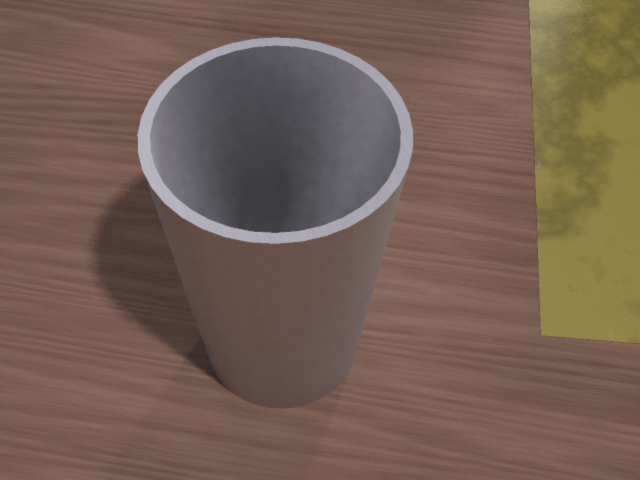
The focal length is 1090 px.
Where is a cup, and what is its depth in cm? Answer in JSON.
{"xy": [277, 173], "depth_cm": 31.9}
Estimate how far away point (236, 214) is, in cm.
32.5
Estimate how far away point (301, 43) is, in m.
0.285
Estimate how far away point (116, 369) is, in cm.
33.9
